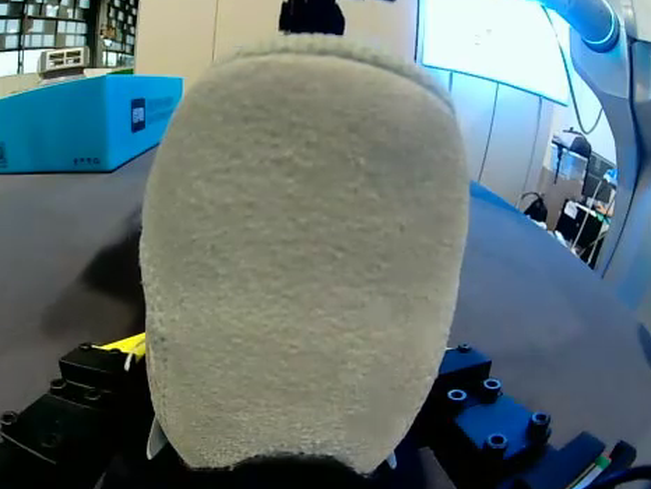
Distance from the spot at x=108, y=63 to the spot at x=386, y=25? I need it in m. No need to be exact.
5.4 m
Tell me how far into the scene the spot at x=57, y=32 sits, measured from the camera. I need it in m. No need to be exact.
2.7 m
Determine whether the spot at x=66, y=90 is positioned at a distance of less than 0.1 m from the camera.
no
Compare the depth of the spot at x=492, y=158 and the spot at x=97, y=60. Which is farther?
the spot at x=97, y=60
